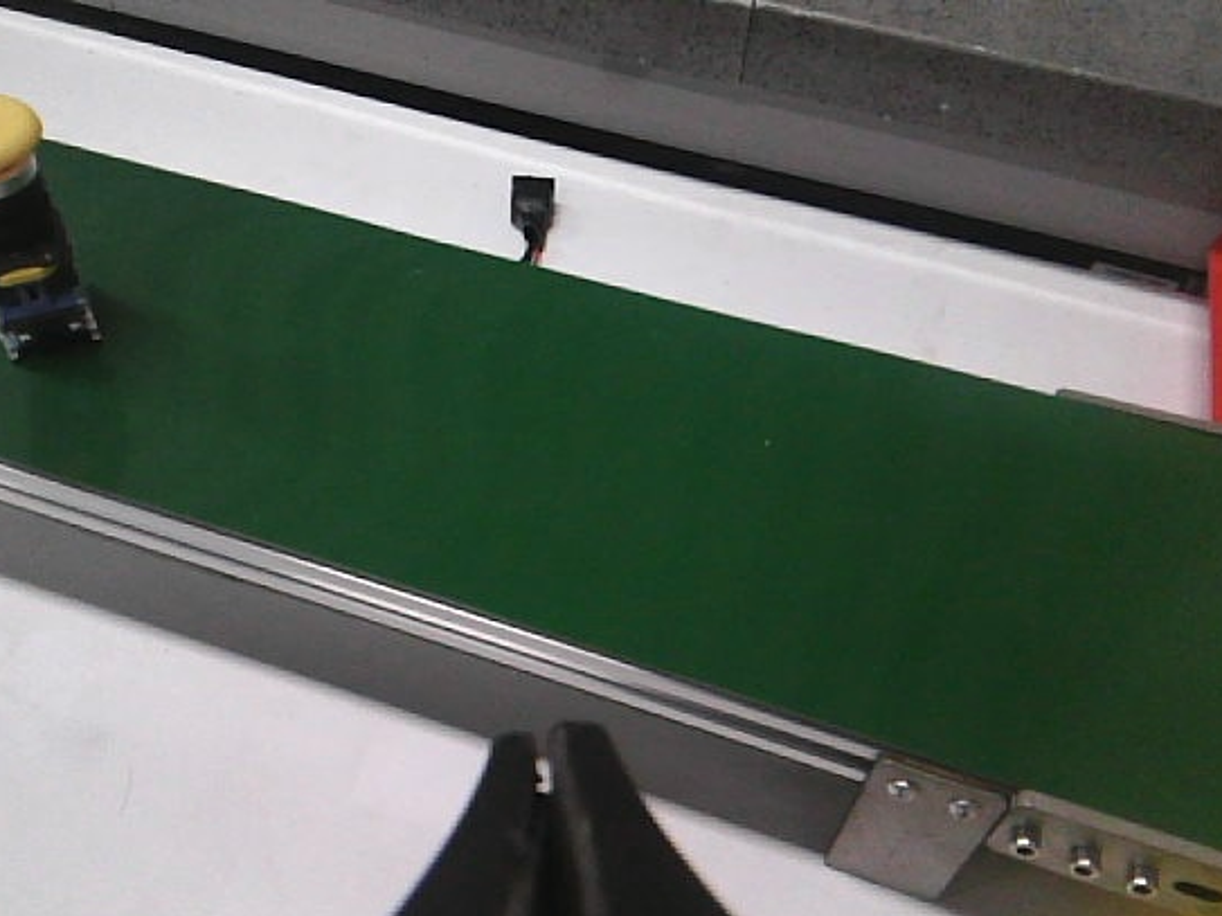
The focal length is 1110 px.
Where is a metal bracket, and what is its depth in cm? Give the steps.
Location: (917, 822)
Edges: (857, 799), (968, 855)
Apparent size = sqrt((968 - 857)^2 + (855 - 799)^2) = 124 px
Real size ≈ 3.3 cm
Depth = focal length * real size / apparent size = 1110 * 3.3 / 124 = 29.5 cm
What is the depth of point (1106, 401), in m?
0.36
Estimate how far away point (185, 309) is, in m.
0.38
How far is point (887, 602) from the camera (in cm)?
31.3
